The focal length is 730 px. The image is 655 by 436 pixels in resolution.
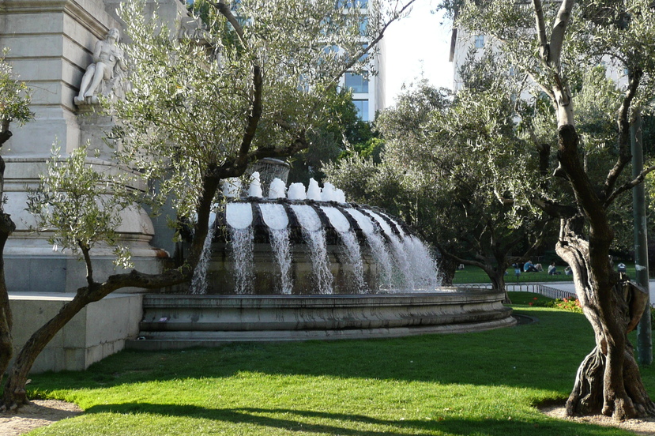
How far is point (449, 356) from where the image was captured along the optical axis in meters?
10.5

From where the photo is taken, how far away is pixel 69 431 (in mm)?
6656

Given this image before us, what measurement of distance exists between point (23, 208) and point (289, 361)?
5.32m

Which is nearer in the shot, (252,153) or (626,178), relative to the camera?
(252,153)

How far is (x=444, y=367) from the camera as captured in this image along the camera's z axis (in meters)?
9.67

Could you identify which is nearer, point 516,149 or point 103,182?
point 103,182

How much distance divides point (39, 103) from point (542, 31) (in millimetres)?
9630

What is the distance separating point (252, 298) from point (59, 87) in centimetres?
556

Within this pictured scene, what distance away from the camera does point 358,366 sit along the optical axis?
965cm

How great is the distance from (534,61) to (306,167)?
35782mm

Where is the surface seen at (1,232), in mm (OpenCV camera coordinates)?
(-3432, 151, 7684)

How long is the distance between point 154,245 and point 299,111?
19.8ft

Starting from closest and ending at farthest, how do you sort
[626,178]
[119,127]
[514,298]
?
1. [119,127]
2. [626,178]
3. [514,298]

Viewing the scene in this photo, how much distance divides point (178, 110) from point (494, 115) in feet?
13.8

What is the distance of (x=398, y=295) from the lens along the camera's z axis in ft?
42.7

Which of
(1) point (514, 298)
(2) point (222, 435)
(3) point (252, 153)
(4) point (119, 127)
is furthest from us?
(1) point (514, 298)

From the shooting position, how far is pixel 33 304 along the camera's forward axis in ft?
30.6

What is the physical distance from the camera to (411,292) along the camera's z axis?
15.3 meters

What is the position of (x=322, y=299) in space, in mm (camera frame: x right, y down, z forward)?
(-77, 1334, 11929)

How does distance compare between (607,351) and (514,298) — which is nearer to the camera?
(607,351)

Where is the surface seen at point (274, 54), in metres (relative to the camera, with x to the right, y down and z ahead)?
(-0.62, -1.93, 8.46)

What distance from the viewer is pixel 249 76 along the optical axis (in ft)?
28.4

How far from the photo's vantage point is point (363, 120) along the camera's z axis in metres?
61.2
